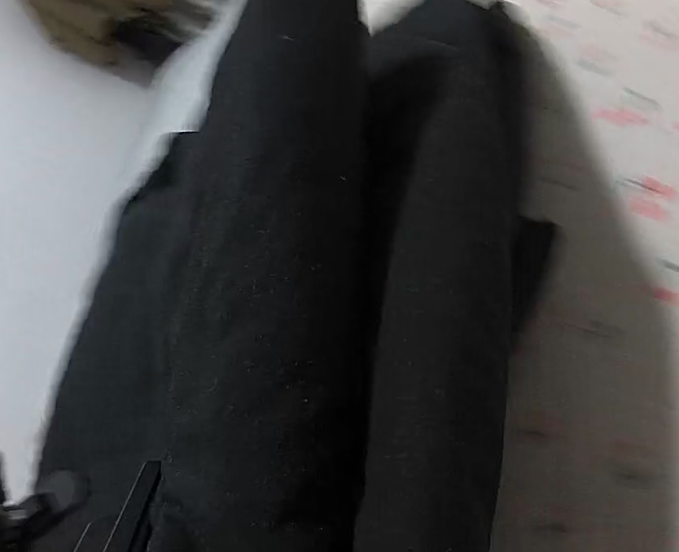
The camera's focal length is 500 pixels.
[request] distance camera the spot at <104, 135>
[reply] Roughly 201.9 cm from the viewpoint.
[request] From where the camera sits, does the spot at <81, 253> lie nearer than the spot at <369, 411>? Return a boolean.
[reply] false
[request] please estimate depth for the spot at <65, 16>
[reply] Roughly 179.4 cm from the viewpoint.
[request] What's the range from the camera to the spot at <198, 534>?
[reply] 8.1 cm from the camera.
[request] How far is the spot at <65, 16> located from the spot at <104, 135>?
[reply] That's roughly 61.8 cm.
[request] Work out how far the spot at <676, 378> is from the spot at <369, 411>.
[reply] That's roughly 9.1 cm.
